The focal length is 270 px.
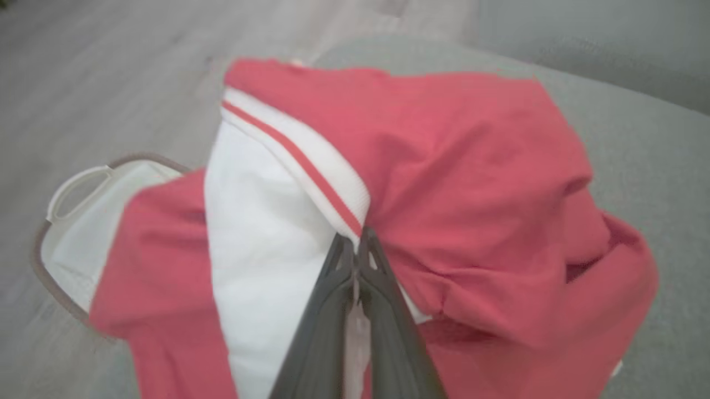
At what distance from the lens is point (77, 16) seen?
2.794ft

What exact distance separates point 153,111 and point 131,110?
0.190 ft

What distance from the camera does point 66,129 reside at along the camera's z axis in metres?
0.650

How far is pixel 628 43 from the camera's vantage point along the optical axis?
0.333 metres

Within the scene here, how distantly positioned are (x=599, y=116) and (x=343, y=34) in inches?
32.53

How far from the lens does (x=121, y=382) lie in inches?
5.24

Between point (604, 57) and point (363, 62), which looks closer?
point (363, 62)

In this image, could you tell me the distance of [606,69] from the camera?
35.2 cm

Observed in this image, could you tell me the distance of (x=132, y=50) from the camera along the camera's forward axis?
2.503ft

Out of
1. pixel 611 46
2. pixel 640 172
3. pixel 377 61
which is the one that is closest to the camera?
pixel 640 172

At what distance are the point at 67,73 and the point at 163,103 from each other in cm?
36.2

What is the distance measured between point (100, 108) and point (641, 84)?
3.661 ft

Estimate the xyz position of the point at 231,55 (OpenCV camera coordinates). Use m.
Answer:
(-0.361, -0.456, 0.773)

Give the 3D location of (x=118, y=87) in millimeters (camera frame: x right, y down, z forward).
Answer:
(-641, -335, 702)

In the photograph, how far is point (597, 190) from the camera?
0.165 m

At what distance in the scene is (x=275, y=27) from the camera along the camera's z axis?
0.832 metres

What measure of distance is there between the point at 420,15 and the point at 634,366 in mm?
1065

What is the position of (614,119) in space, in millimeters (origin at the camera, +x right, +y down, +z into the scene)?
(195, -69, 195)

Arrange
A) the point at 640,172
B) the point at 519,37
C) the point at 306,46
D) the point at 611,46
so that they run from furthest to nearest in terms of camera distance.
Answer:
the point at 306,46 > the point at 519,37 > the point at 611,46 > the point at 640,172

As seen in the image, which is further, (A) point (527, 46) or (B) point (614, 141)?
(A) point (527, 46)

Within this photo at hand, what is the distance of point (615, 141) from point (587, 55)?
27.0 cm

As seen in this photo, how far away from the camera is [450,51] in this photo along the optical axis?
0.233m

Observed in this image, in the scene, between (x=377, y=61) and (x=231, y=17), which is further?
(x=231, y=17)
